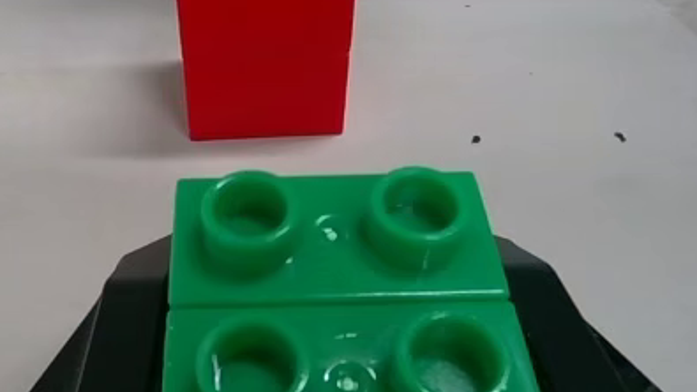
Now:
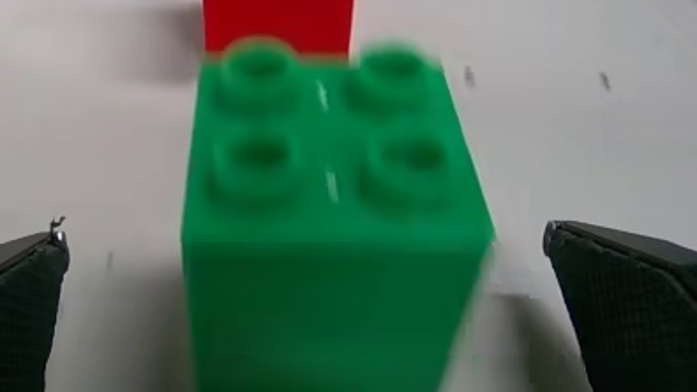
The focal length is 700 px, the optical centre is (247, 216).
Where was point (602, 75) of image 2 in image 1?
[617, 135]
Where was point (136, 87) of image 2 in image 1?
[115, 160]
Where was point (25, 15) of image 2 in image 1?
out of view
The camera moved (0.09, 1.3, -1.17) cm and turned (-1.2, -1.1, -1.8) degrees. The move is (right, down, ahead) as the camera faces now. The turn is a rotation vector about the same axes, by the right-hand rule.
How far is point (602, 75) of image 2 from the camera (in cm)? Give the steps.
In image 1: (617, 135)
Lens distortion: small
Corrected for the turn = (617, 135) rotated by (1.2, 1.1, 1.8) degrees = (638, 131)
Parallax in y = 131 - 75 = 56 px
Pixels from centre = 131 - 216 = -85 px
Depth = (focal length * move down - pixels from centre * move ahead) / parallax = (700 * 1.3 - (-85) * (-1.17)) / 56 = (910 - 99.45) / 56 = 810.55 / 56 = 14.5 cm
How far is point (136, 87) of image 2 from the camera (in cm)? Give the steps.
In image 1: (115, 160)
Lens distortion: small
Corrected for the turn = (115, 160) rotated by (1.2, 1.1, 1.8) degrees = (131, 142)
Parallax in y = 142 - 87 = 55 px
Pixels from centre = 142 - 216 = -74 px
Depth = (focal length * move down - pixels from centre * move ahead) / parallax = (700 * 1.3 - (-74) * (-1.17)) / 55 = (910 - 86.58) / 55 = 823.42 / 55 = 15.0 cm
